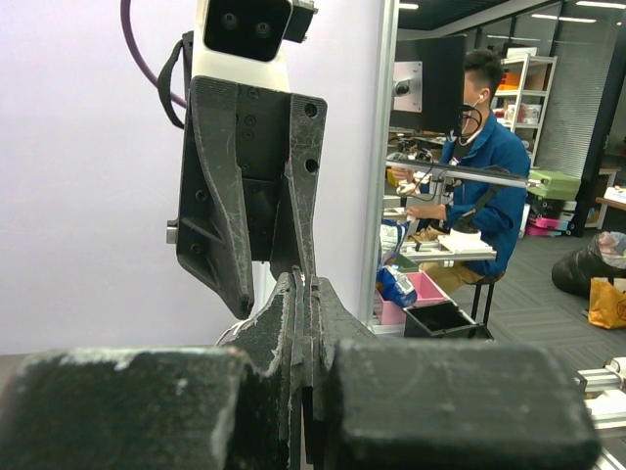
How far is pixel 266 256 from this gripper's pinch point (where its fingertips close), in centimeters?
8.7

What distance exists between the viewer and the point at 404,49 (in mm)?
901

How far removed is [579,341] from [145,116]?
2.73 meters

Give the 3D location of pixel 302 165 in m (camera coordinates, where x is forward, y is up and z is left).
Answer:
(0.204, 0.038, 0.006)

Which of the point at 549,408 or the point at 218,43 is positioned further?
the point at 218,43

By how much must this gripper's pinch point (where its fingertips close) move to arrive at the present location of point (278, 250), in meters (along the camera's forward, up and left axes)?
(0.064, 0.011, 0.016)

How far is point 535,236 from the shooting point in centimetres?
444.2

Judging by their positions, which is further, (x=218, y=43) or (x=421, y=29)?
(x=421, y=29)

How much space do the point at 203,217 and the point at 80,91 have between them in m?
0.69

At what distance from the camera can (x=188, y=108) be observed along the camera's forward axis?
0.20 metres

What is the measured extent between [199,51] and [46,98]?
2.272 feet

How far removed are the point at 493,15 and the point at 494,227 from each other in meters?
4.71

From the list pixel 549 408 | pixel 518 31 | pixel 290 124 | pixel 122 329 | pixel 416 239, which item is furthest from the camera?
pixel 518 31

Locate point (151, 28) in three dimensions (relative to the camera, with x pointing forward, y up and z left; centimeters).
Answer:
(70.5, 38.6, 30.2)

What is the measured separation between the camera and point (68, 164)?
76.0cm

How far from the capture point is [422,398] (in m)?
0.03

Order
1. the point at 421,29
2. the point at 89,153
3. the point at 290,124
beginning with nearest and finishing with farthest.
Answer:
the point at 290,124 < the point at 89,153 < the point at 421,29

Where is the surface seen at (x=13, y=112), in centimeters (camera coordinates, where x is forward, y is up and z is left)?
(71.6, 23.5, 56.7)

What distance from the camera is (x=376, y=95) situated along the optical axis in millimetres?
809

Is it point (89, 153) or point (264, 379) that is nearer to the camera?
point (264, 379)

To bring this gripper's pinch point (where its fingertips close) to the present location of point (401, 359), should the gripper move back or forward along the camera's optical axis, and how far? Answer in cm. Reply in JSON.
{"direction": "back", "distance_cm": 11.5}

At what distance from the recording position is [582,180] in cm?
422.2

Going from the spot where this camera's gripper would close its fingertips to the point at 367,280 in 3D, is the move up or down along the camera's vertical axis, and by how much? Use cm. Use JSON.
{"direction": "down", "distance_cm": 8.8}

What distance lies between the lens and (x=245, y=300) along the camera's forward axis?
155 mm

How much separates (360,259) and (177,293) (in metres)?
0.43

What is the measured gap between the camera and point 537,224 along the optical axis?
14.121 ft

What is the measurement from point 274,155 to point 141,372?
0.20 meters
